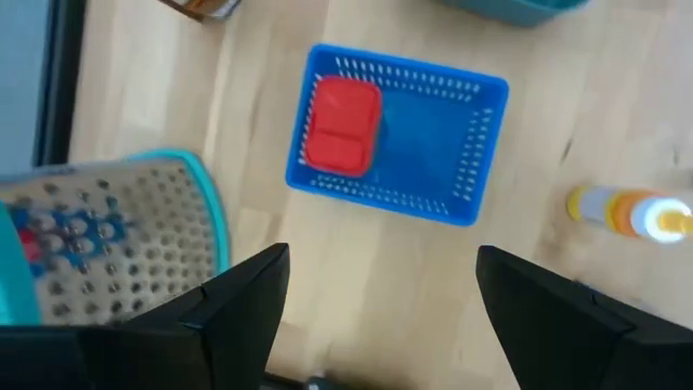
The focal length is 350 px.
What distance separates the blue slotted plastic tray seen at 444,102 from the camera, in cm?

About 31.4 cm.

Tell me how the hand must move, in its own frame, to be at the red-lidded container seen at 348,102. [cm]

Head 1.2 cm to the left, 3.5 cm up and 15.5 cm forward.

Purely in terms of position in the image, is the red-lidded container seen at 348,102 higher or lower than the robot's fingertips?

In the image, the red-lidded container seen at 348,102 appears higher than the robot's fingertips.

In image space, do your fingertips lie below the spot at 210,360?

No.

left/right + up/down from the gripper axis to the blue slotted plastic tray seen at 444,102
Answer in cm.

The sideways and vertical offset from the gripper's axis to the blue slotted plastic tray seen at 444,102 is 7.4 cm to the right and 2.9 cm up.

